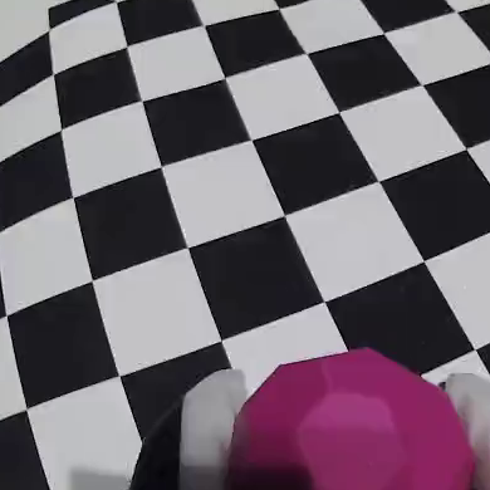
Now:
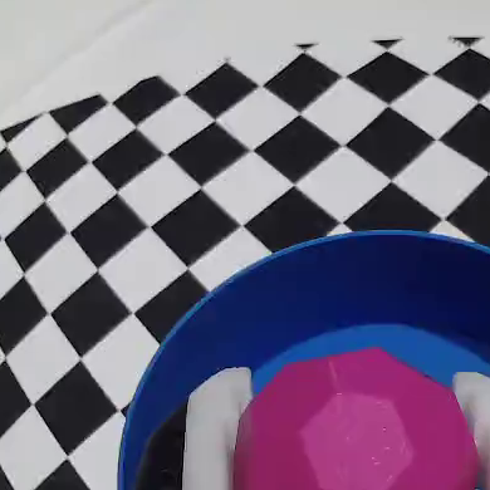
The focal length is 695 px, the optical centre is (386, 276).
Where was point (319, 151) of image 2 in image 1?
out of view
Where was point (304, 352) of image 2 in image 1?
out of view
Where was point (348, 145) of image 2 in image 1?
out of view
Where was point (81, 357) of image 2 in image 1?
out of view
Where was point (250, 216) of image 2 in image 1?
out of view
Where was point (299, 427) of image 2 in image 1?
moved
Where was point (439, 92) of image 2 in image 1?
out of view
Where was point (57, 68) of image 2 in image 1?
out of view
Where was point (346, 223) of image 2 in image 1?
out of view
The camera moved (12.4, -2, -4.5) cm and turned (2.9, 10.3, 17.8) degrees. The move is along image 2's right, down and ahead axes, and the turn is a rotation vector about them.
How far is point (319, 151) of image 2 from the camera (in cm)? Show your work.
Same point in image 1: out of view, so can't triangulate
Depth by eye ~ 20.6 cm
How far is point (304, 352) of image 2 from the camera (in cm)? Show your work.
Same point in image 1: out of view, so can't triangulate
Depth by eye ~ 17.1 cm
